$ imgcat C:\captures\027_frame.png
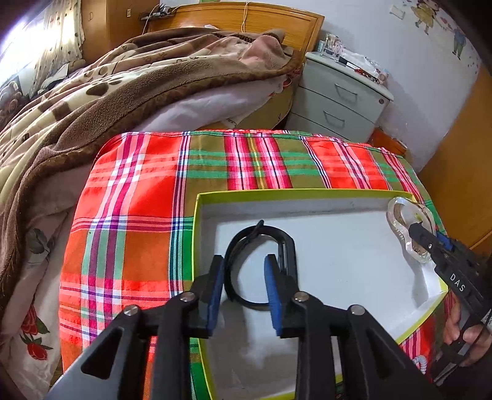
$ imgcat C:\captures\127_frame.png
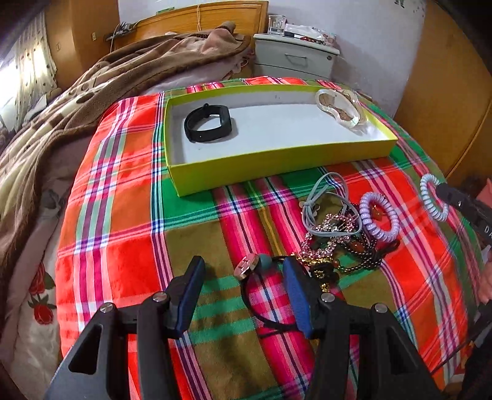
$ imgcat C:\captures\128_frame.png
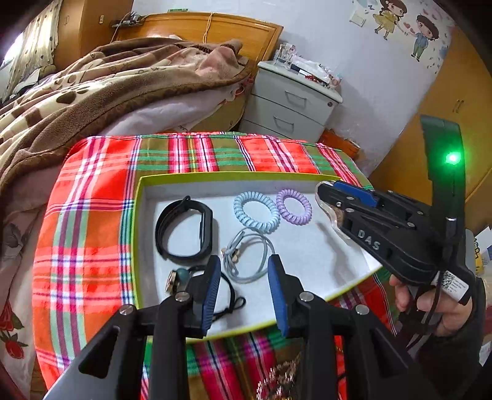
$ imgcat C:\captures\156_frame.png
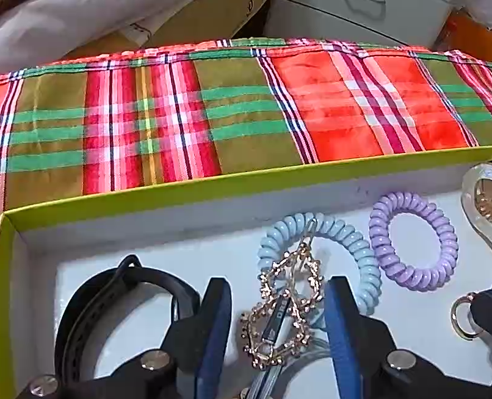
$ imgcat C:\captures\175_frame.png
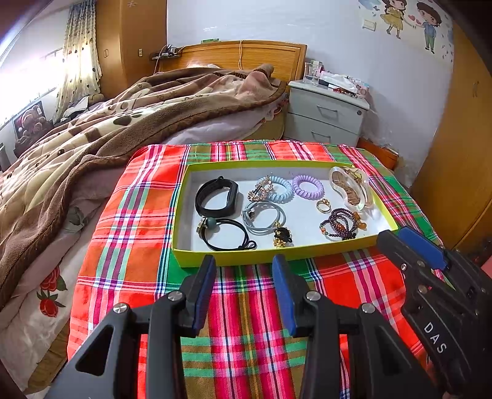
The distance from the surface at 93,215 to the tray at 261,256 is 42.1 centimeters.
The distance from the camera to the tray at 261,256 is 17.9 centimeters.
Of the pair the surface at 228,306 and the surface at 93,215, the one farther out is the surface at 93,215.
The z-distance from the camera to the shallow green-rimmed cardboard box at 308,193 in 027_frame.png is 15.8 centimeters.
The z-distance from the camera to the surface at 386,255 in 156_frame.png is 16.4 centimeters.
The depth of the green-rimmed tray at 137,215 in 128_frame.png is 14.6 centimeters.
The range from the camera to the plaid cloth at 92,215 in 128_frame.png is 15.3 centimeters.
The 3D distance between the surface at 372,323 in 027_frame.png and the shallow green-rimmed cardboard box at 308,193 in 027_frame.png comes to 12.1 centimeters.
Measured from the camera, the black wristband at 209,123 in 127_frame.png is 21.5 centimeters away.
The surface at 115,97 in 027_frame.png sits 24.6 centimeters from the camera.
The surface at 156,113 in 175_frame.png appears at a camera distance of 45.5 centimeters.
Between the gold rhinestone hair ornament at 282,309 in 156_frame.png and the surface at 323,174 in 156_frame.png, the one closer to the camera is the gold rhinestone hair ornament at 282,309 in 156_frame.png.
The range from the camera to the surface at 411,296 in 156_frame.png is 15.8 centimeters.
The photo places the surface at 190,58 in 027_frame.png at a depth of 56.2 centimeters.
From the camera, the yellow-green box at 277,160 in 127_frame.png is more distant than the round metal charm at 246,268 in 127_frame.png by 4.1 centimeters.
